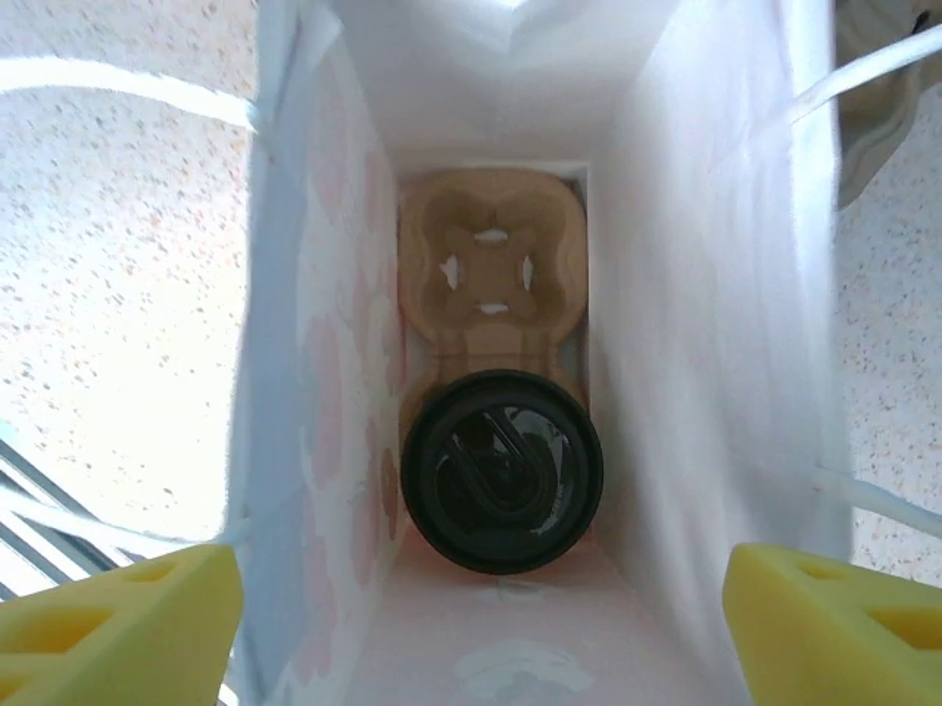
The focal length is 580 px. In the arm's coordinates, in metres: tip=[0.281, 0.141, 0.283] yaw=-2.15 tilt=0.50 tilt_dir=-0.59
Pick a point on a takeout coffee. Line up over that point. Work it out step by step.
Takeout coffee: pixel (501, 471)
Going straight down, the gripper lands at: (476, 457)
Gap right in the picture ≈ 0.011 m
Gap up in the picture ≈ -0.006 m
Picture right, in the arm's axes = (cos(yaw), sin(yaw)) = (cos(-2.15), sin(-2.15)) = (-0.547, -0.837)
Picture up, in the arm's axes = (-sin(yaw), cos(yaw)) = (0.837, -0.547)
Move = gap right × picture right + gap up × picture up = 0.011 × (-0.547, -0.837) + (-0.006) × (0.837, -0.547) = (-0.011, -0.006) m
Goal = tip + move = (0.281, 0.141) + (-0.011, -0.006) = (0.270, 0.135) m
Length of the move = √((-0.011)² + (-0.006)²) = 0.013 m
Lined up to begin with (within 0.02 m)? 0.013 < 0.02, so yes
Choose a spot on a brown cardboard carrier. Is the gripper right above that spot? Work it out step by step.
Brown cardboard carrier: pixel (493, 265)
Going straight down, the gripper lands at: (476, 457)
Gap right in the picture ≈ 0.012 m
Gap up in the picture ≈ 0.106 m
Picture right, in the arm's axes = (cos(yaw), sin(yaw)) = (cos(-2.15), sin(-2.15)) = (-0.547, -0.837)
Picture up, in the arm's axes = (-sin(yaw), cos(yaw)) = (0.837, -0.547)
Move = gap right × picture right + gap up × picture up = 0.012 × (-0.547, -0.837) + 0.106 × (0.837, -0.547) = (0.082, -0.068) m
Goal = tip + move = (0.281, 0.141) + (0.082, -0.068) = (0.363, 0.073) m
Length of the move = √(0.082² + (-0.068)²) = 0.107 m
Lined up (within 0.02 m)? 0.107 ≥ 0.02, so no
